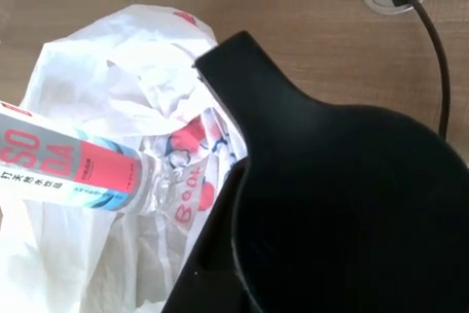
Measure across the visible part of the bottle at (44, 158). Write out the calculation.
Physical size ≈ 5.3 cm
Edge pixels: (38, 200), (50, 121)
Size in the image = √((50 - 38)² + (200 - 121)²) = 80 px
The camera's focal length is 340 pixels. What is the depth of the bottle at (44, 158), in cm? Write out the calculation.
Depth = focal length · physical size / size in the image = 340 · 5.3 / 80 = 22.5 cm
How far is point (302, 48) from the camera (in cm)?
29.1
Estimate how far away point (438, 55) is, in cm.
24.1
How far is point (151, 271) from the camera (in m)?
0.300
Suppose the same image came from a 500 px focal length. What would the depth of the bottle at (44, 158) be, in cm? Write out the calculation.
Depth = focal length · physical size / size in the image = 500 · 5.3 / 80 = 33.1 cm
